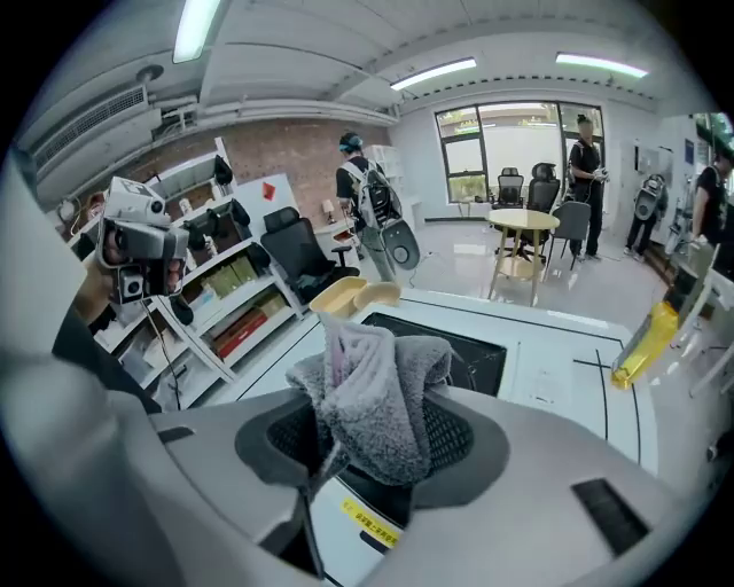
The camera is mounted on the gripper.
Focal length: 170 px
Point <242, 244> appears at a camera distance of 1.36 m.
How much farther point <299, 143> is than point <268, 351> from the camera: 0.39 m.
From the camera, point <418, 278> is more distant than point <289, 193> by 0.54 m.
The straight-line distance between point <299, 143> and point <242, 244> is 1.99 m.
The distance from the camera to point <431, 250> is 2.75 m.
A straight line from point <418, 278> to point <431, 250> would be 0.90 m long.
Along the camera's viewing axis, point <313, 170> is 2.35 m out.
